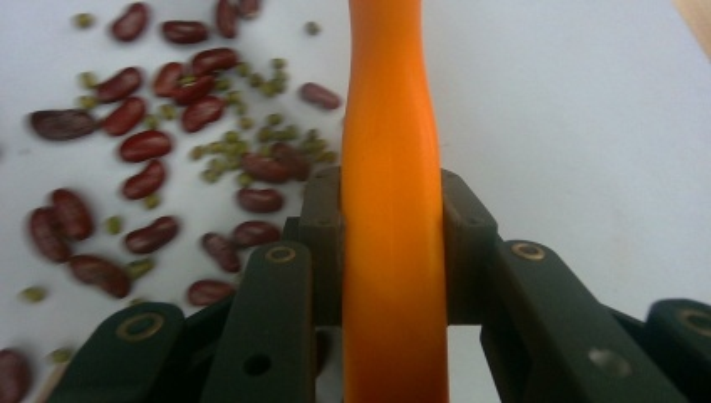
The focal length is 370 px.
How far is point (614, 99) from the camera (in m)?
0.188
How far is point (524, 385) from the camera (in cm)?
6.1
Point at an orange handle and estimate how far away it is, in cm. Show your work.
Position in the image: (391, 187)
Endpoints: (341, 202), (440, 200)
Size in the image = √((440 − 341)² + (202 − 200)²) = 99 px
Real size ≈ 1.9 cm
Distance = focal length × real size ÷ size in the image = 370 × 1.9 ÷ 99 = 7.1 cm
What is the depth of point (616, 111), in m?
0.188
